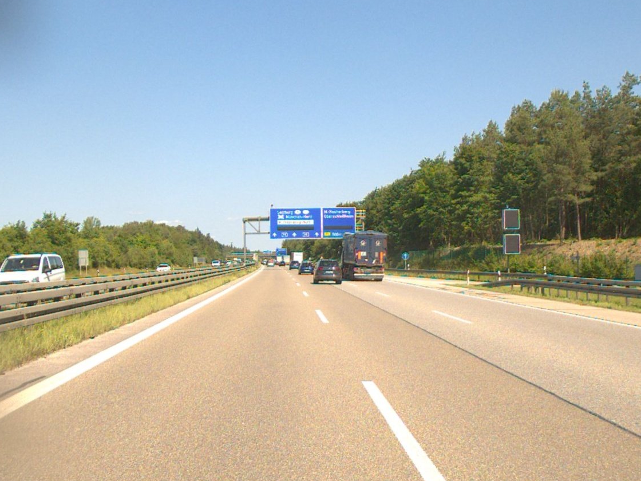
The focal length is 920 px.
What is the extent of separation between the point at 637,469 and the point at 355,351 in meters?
8.84

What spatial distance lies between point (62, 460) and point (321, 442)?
2121mm

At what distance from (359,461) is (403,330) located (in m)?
13.1

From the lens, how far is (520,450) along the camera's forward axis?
24.4 feet

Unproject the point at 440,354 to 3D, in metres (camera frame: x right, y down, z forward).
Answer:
(1.99, 1.80, 15.25)

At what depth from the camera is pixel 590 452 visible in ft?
24.6

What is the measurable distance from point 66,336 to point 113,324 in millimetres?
4015

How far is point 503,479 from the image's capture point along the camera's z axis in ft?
21.2

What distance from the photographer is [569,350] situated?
52.0 ft

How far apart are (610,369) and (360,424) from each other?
5705 mm

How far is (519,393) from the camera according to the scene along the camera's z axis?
10.8 meters

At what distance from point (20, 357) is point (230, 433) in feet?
20.7

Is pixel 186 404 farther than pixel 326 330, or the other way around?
pixel 326 330

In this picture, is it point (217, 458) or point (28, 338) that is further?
point (28, 338)

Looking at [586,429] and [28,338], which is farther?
[28,338]

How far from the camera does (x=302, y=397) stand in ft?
33.8

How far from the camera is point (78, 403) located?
9.72m

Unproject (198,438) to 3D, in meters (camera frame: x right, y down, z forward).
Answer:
(-1.05, 1.61, 7.89)

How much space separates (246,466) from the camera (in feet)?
22.6

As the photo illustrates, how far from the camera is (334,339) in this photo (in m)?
18.0

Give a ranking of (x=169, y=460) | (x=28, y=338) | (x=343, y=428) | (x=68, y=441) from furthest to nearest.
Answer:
(x=28, y=338) → (x=343, y=428) → (x=68, y=441) → (x=169, y=460)

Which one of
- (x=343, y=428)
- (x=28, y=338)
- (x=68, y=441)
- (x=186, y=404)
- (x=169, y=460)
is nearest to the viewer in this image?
(x=169, y=460)

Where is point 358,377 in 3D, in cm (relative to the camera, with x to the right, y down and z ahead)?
(50, 172, 1219)
